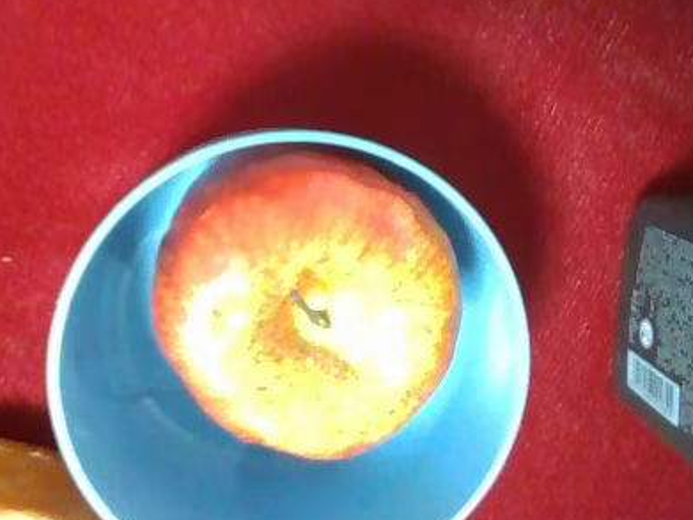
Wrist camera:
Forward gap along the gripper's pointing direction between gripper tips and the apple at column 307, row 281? 10.6cm.
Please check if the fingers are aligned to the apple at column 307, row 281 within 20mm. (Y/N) N.
